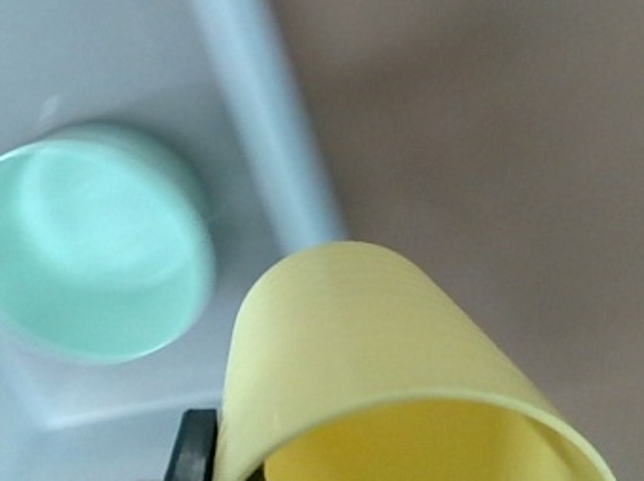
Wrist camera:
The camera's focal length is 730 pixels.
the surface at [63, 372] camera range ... 0.44 m
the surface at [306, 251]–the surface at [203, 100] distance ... 0.16 m
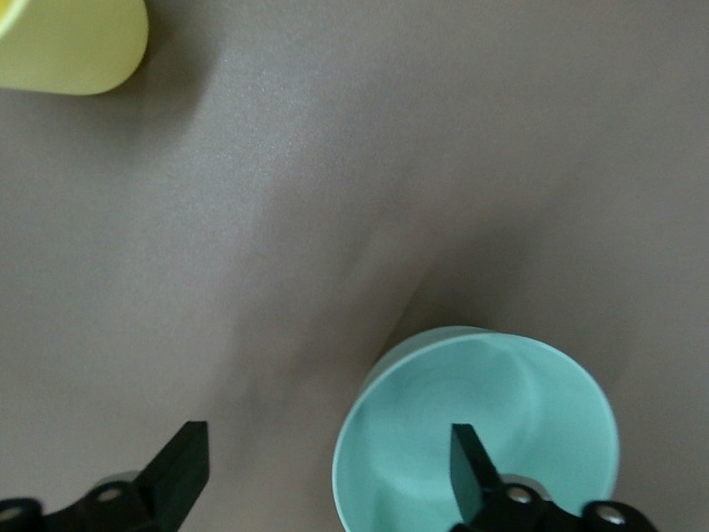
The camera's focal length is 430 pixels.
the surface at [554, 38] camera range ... 0.19 m
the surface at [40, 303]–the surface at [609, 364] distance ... 0.28 m
